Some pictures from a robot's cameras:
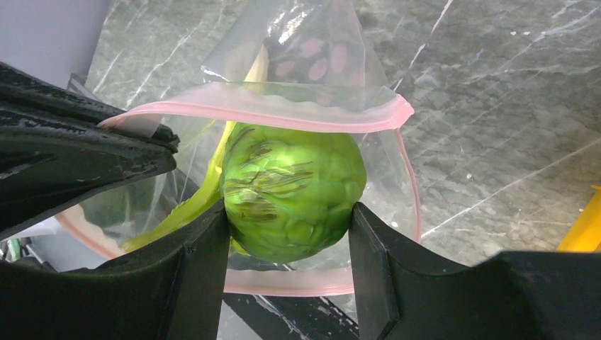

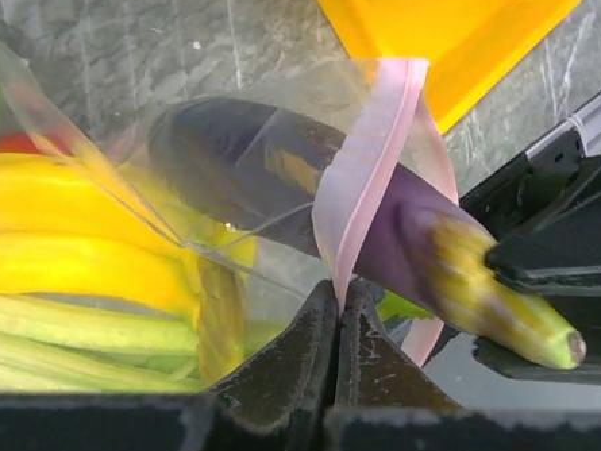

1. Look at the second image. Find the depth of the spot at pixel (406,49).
roughly 508 mm
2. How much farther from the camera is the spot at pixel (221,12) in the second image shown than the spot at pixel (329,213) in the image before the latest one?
314 mm
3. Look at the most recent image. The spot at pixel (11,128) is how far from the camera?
roughly 357 mm
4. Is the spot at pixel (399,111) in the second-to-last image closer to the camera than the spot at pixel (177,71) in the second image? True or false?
true
